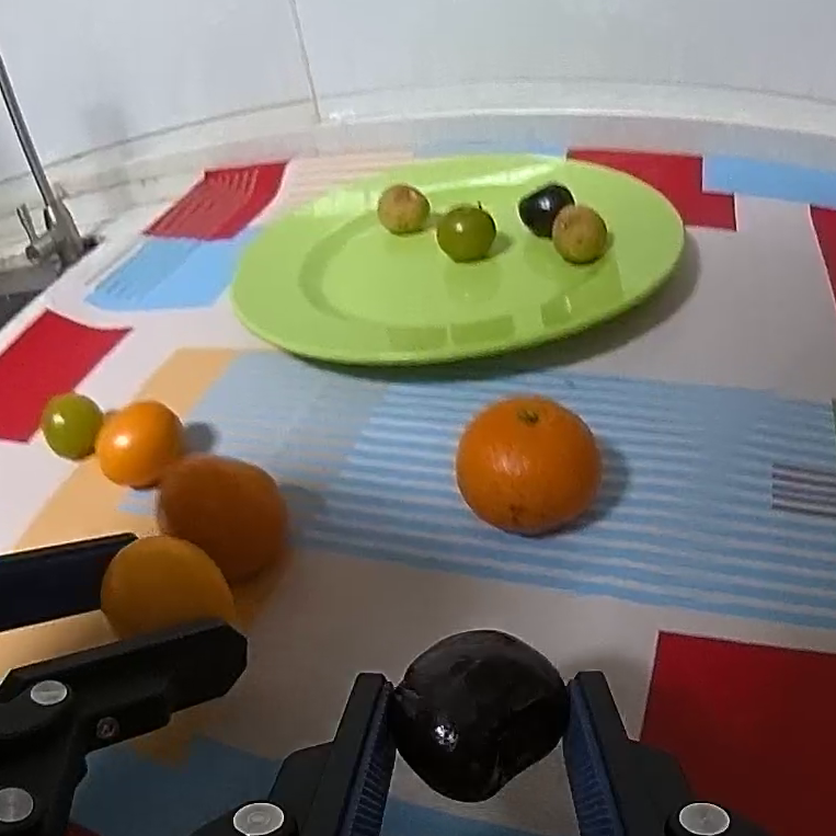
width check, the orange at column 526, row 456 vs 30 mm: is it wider yep
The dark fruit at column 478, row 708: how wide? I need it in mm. I'd say 30 mm.
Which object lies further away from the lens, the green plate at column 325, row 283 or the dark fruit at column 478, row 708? Farther: the green plate
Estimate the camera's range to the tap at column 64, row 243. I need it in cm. It's 45.9 cm away.
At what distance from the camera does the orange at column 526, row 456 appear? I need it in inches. The depth is 7.2 in.
